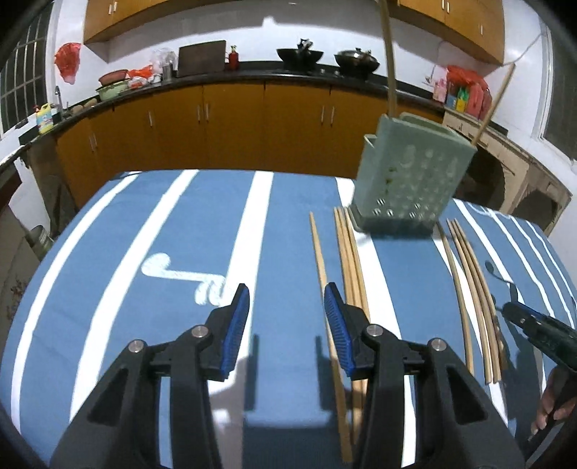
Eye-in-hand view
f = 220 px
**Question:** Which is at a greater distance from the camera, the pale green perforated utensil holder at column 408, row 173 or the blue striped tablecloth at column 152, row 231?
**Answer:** the blue striped tablecloth

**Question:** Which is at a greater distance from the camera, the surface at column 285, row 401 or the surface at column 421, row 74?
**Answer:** the surface at column 421, row 74

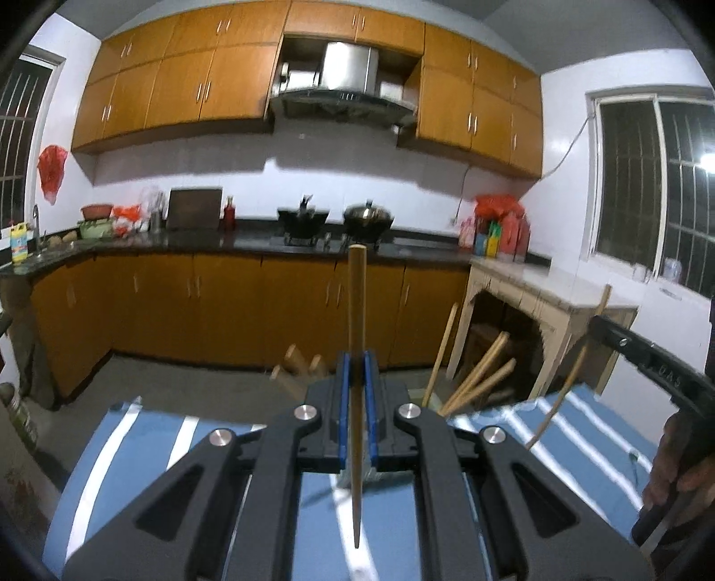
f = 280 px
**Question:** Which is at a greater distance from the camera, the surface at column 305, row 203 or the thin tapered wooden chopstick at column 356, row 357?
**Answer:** the surface at column 305, row 203

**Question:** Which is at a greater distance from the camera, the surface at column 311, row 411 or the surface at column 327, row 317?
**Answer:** the surface at column 327, row 317

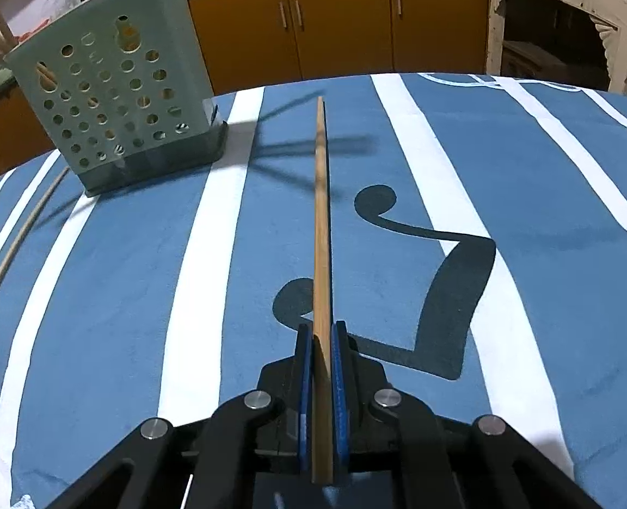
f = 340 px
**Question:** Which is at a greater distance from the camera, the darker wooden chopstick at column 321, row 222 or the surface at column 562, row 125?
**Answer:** the surface at column 562, row 125

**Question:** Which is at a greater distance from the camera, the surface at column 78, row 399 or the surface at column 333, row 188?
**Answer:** the surface at column 333, row 188

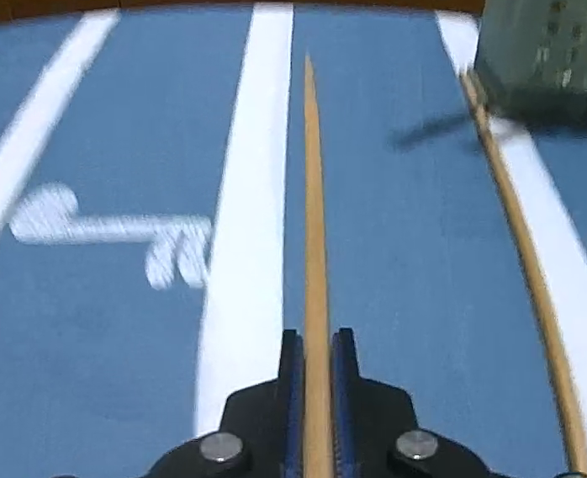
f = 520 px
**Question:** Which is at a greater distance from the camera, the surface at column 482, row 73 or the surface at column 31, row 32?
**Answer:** the surface at column 31, row 32

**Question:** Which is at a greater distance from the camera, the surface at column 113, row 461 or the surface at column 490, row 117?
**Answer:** the surface at column 490, row 117

